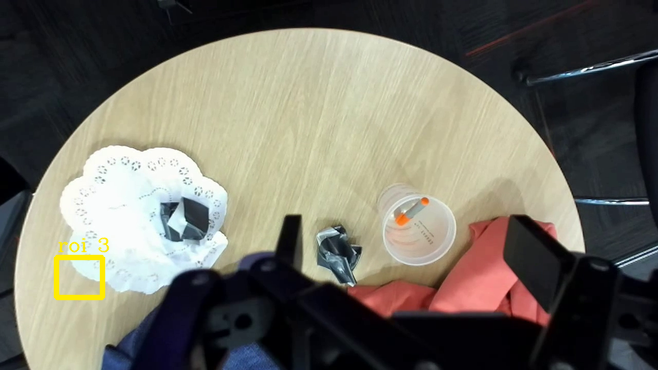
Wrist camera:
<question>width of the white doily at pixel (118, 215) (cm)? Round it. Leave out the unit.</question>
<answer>22</answer>
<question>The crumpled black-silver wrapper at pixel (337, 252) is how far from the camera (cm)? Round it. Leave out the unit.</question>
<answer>54</answer>
